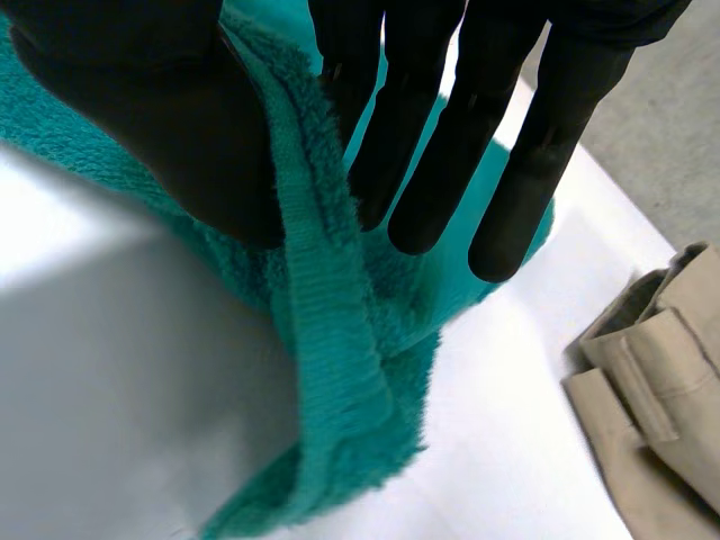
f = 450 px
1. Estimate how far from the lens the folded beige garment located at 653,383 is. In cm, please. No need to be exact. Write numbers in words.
twenty-two centimetres
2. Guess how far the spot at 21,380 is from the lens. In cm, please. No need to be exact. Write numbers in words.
eleven centimetres
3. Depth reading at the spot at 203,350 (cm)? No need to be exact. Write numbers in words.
fourteen centimetres
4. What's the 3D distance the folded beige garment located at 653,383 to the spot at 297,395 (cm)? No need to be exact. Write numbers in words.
eighteen centimetres
